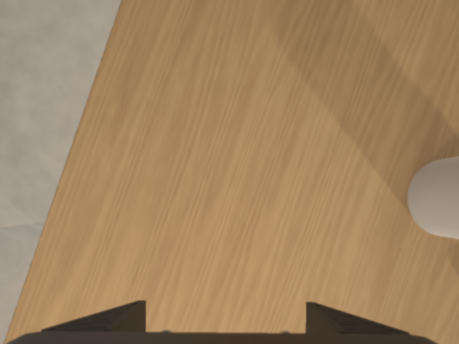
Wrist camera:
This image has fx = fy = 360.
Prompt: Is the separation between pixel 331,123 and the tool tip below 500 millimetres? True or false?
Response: True

